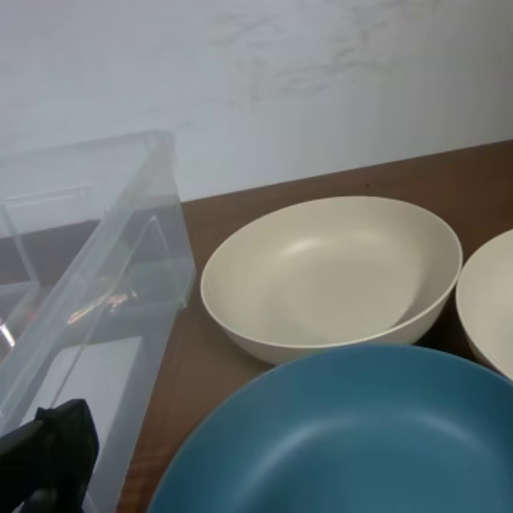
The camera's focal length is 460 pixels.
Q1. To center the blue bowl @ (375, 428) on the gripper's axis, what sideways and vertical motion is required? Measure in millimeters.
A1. 34 mm to the right, 136 mm down.

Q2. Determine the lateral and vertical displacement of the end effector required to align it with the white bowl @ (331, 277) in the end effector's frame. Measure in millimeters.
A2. 11 mm to the right, 123 mm down.

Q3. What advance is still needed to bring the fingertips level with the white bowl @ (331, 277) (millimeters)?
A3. 305 mm.

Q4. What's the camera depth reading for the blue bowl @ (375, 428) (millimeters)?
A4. 273 mm.

